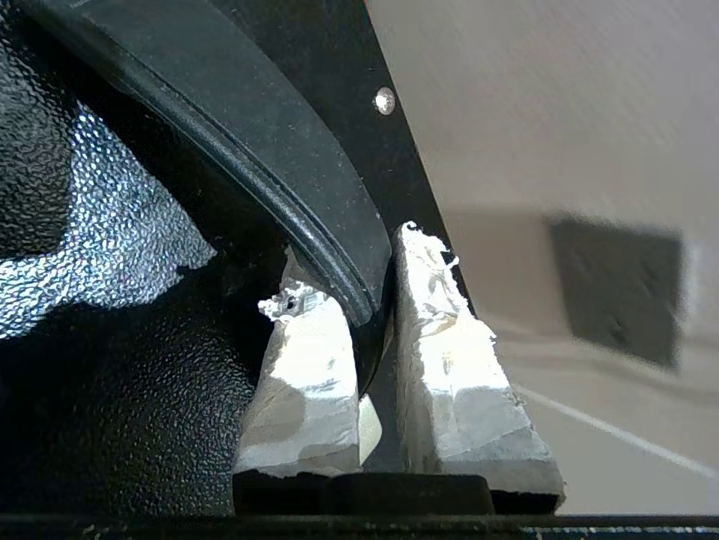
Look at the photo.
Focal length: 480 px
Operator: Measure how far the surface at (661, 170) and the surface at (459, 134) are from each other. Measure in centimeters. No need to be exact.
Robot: 12 centimeters
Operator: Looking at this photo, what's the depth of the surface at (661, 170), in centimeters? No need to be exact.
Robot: 29 centimeters
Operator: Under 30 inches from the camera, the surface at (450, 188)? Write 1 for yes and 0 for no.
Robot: 1
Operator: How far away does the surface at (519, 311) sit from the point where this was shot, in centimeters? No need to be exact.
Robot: 47 centimeters
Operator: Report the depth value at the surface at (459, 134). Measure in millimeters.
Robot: 342 millimeters
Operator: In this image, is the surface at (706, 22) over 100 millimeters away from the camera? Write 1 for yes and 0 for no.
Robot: 1
